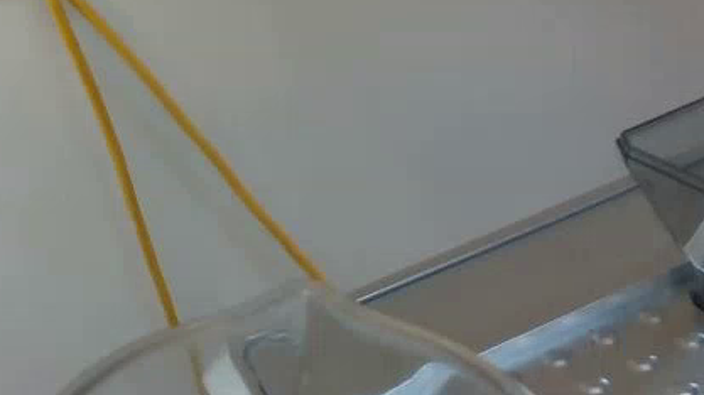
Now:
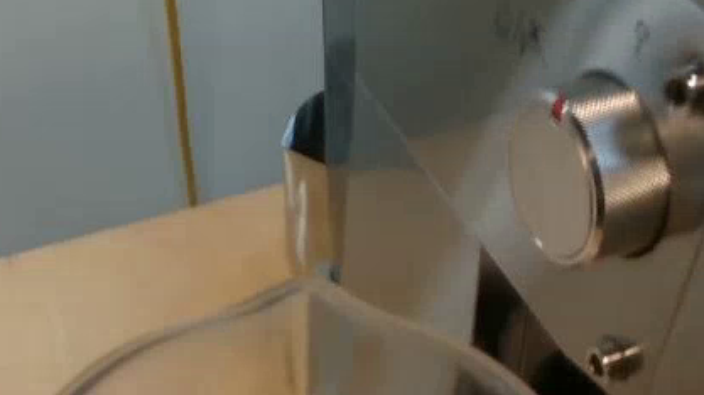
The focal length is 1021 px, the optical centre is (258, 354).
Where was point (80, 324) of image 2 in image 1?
out of view
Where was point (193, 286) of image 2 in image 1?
out of view
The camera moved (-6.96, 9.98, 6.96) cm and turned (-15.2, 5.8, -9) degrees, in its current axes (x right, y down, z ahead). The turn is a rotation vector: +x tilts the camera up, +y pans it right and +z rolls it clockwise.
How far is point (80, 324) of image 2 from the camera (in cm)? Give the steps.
Match in image 1: out of view, so can't triangulate
Depth by eye ≈ 57.7 cm
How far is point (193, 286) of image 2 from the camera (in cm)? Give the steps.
Match in image 1: out of view, so can't triangulate
Depth by eye ≈ 59.1 cm
